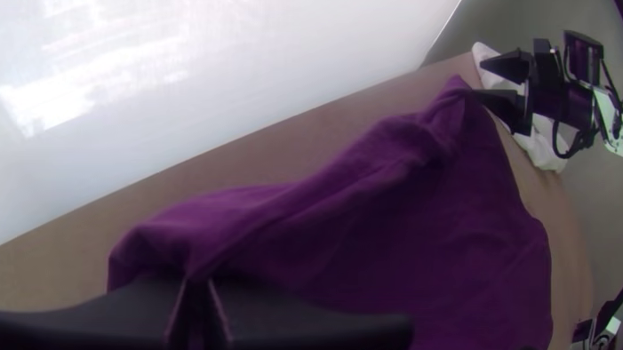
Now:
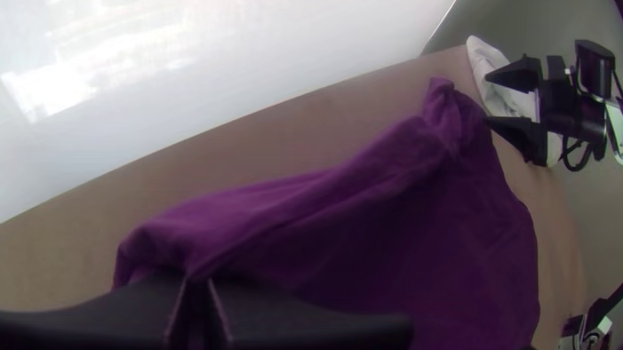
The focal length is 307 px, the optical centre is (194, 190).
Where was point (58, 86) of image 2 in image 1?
[54, 101]
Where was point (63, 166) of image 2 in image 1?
[60, 183]
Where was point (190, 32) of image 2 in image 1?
[189, 45]
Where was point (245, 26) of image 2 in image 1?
[244, 38]
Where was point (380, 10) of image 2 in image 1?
[378, 19]
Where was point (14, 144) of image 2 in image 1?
[10, 160]
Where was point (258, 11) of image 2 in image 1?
[256, 23]
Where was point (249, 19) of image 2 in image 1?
[247, 31]
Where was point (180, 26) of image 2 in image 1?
[179, 38]
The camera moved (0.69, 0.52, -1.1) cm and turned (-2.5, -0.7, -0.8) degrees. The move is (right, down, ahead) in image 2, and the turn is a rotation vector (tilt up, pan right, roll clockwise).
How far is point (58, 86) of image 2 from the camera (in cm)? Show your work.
In image 1: (54, 101)
Lens distortion: too large to triangulate
Depth ≈ 43.7 cm
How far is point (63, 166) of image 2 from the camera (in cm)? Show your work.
In image 1: (60, 183)
Lens distortion: too large to triangulate
Depth ≈ 60.9 cm
